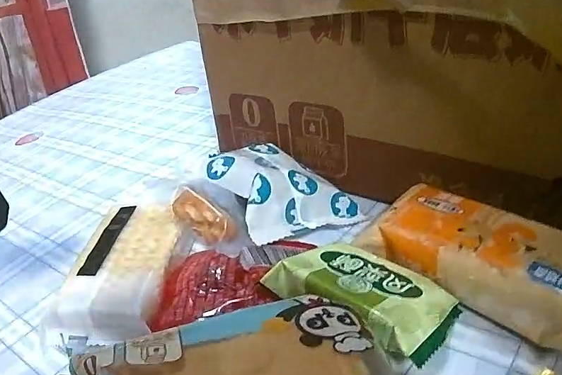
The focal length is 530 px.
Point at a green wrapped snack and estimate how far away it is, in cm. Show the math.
Location: (361, 291)
Edges: (290, 255), (447, 335)
Apparent size = sqrt((447 - 290)**2 + (335 - 255)**2) = 176 px
True size ~ 6.8 cm
Distance = focal length * true size / apparent size = 530 * 6.8 / 176 = 20.5 cm
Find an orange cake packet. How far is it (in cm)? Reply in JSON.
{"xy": [509, 263], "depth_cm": 17.6}
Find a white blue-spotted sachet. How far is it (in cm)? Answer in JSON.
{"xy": [290, 199], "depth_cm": 24.8}
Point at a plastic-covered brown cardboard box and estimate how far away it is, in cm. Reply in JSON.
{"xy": [467, 1], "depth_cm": 18.4}
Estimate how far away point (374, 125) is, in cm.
25.2
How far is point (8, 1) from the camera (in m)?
0.697
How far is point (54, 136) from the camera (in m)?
0.446
